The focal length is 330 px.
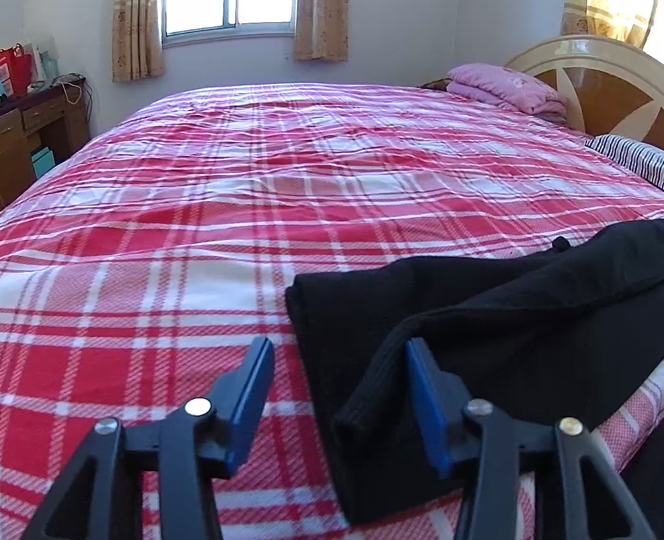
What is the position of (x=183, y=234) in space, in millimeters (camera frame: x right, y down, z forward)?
(-105, -25, 211)

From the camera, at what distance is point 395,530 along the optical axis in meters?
0.09

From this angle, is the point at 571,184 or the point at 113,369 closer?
the point at 113,369

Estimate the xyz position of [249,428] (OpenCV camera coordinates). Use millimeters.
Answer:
(-23, 44, 80)

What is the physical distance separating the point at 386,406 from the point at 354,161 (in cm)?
30.8

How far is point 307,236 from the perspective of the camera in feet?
0.74

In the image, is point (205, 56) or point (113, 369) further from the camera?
point (205, 56)

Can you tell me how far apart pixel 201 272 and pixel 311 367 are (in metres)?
0.09

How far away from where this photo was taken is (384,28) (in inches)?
66.48

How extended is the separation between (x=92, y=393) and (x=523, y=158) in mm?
626

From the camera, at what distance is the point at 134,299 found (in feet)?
0.49

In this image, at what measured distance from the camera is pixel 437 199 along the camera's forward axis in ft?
0.98

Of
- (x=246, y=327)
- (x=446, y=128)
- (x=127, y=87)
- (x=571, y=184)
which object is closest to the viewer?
(x=246, y=327)

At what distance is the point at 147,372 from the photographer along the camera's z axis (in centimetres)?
12.1

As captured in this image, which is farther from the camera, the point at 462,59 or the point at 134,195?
the point at 462,59

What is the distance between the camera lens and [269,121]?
530 mm

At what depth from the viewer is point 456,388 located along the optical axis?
0.293 feet

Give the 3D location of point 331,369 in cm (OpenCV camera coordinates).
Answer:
(0.0, 4.2, 13.3)

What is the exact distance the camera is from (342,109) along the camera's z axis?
66.3 cm

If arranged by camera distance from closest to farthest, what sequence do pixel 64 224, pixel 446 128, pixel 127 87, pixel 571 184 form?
pixel 64 224 → pixel 571 184 → pixel 446 128 → pixel 127 87

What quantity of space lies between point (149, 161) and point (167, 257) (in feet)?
0.75

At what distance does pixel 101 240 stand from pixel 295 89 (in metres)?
0.94

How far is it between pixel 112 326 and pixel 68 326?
0.089 ft
